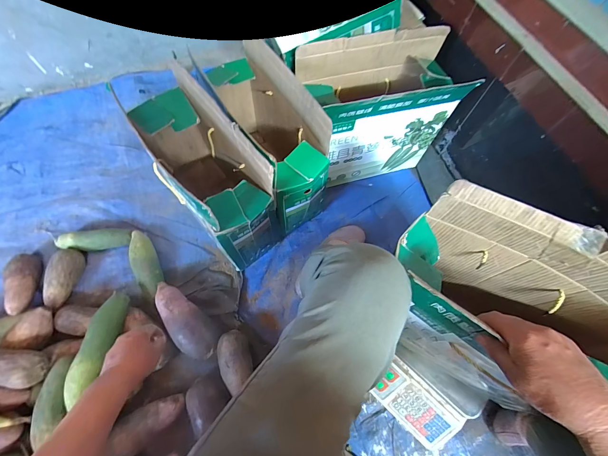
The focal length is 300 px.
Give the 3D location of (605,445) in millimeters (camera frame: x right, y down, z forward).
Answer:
(236, 170, 231)

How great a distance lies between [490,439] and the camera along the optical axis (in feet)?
2.106

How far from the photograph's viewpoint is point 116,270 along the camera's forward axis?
77.3cm

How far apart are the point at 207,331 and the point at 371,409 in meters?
0.406

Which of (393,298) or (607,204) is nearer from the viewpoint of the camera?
(393,298)

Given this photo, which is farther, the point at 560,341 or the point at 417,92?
the point at 417,92

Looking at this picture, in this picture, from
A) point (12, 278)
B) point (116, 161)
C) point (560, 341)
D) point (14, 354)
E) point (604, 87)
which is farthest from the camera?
point (116, 161)

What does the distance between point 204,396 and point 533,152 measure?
0.850 meters

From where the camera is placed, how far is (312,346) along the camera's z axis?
30.1 centimetres

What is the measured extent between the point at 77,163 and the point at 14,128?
9.18 inches

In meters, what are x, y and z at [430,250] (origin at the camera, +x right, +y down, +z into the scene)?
(0.205, 0.037, 0.478)

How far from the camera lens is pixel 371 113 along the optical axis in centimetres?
61.3

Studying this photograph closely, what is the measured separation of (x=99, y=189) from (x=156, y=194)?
0.512ft

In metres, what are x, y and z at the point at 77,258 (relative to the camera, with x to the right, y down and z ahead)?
(-0.556, 0.075, 0.727)

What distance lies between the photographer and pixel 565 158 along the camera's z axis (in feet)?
1.712

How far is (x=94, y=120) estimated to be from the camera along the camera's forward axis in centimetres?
90.7

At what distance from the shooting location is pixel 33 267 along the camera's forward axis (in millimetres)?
715

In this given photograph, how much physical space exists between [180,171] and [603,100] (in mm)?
897

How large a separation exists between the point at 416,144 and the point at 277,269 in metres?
0.487

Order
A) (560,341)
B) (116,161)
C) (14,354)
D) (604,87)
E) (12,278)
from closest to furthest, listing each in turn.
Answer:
1. (560,341)
2. (604,87)
3. (14,354)
4. (12,278)
5. (116,161)

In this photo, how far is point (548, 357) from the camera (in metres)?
0.271

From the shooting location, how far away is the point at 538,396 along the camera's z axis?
0.270 metres

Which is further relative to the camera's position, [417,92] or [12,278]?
[12,278]
